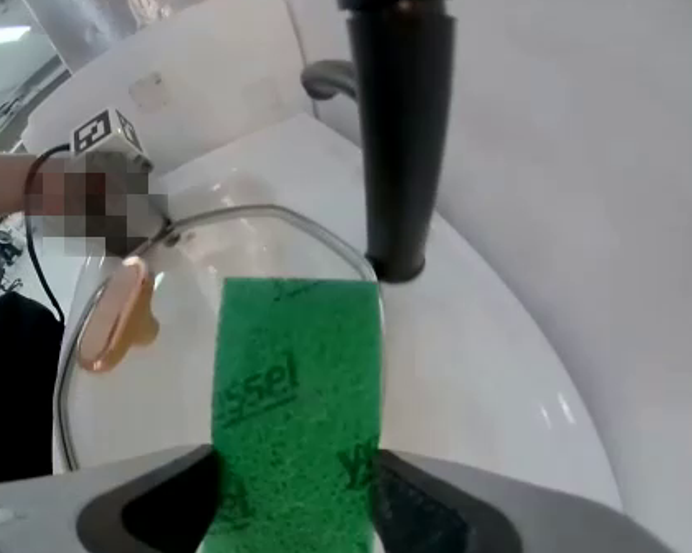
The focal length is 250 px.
1. Estimate the distance between the camera and the green sponge at 299,395. Answer in metres. Tell me briefly.
About 0.086 meters from the camera.
2. Estimate the distance between the camera and the spot at 206,208. Answer in metres. Tell me briefly.
About 0.285 meters from the camera.
3. Estimate the distance between the camera and the spot at 388,356. Answer in metres. Tell me briefly.
About 0.152 meters from the camera.
4. Estimate the distance between the camera and the spot at 412,410. Answer in metres. Tell me briefly.
About 0.132 meters from the camera.
